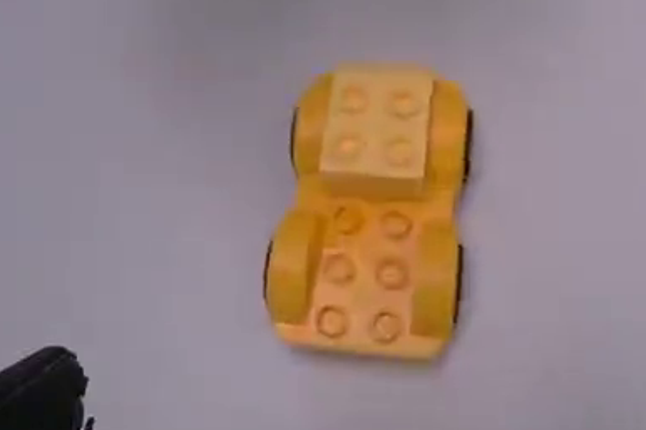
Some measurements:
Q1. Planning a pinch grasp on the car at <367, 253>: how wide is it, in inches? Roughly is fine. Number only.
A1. 2

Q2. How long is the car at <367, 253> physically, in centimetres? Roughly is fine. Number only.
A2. 9

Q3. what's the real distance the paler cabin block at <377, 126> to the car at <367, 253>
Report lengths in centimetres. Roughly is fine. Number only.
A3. 4

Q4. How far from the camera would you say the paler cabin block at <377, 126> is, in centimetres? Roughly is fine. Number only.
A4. 20

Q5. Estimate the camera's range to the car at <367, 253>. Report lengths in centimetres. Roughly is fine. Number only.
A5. 20

